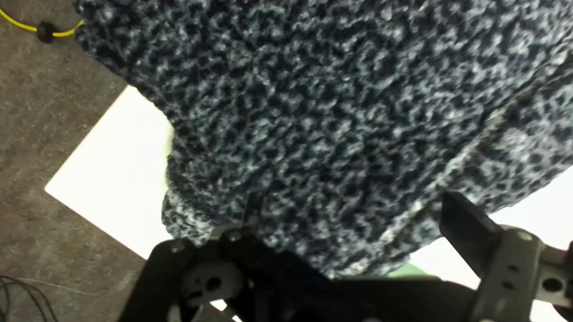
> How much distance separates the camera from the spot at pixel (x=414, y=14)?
18.3 centimeters
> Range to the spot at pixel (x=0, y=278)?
122.6 centimeters
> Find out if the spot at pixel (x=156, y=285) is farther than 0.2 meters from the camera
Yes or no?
No
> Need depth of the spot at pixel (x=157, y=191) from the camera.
35.3 centimeters
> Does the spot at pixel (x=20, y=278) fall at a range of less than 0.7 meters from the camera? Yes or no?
No
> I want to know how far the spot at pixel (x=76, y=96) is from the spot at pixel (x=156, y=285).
118.8 centimeters
